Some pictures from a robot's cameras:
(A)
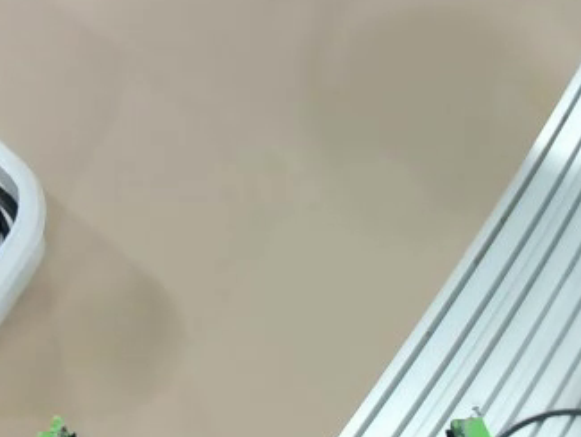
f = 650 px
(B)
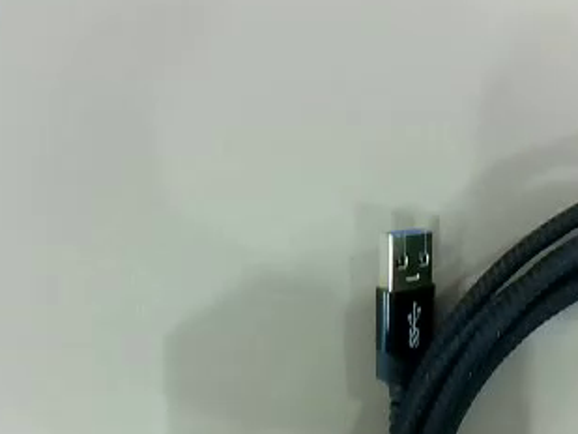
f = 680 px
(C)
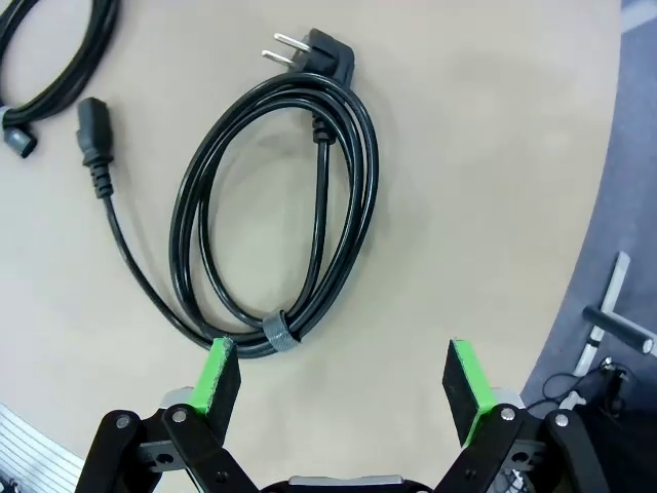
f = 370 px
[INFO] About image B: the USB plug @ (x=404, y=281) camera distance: 13.9 centimetres
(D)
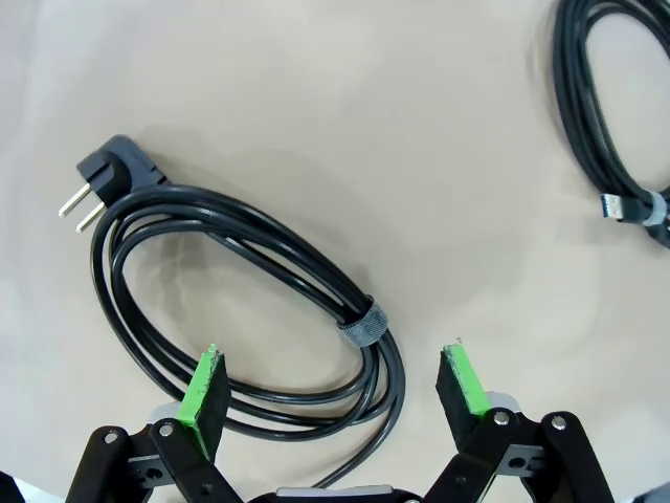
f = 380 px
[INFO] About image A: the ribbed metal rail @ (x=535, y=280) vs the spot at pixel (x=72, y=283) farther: the ribbed metal rail @ (x=535, y=280)
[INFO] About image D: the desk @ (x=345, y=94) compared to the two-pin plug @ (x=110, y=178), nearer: the two-pin plug
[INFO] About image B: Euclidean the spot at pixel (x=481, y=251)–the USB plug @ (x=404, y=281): 2.2 centimetres
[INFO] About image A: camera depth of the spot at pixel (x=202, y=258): 44.2 centimetres
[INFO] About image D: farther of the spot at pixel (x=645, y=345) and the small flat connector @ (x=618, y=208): the spot at pixel (x=645, y=345)
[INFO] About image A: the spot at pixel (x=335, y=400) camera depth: 43.0 centimetres
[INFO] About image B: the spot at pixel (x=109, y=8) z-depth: 15.3 centimetres
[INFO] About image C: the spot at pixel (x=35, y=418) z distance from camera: 24.1 centimetres
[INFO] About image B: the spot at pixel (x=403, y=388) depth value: 13.9 centimetres
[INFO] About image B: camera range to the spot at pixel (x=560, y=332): 14.6 centimetres
